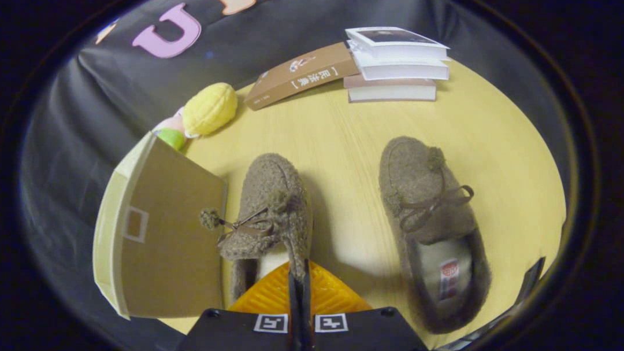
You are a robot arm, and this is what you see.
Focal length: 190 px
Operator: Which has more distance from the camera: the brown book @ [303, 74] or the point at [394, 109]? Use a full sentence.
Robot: In this photo, of the point at [394, 109] and the brown book @ [303, 74], the more distant one is the brown book @ [303, 74].
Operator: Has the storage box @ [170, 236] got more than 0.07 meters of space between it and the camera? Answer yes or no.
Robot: Yes
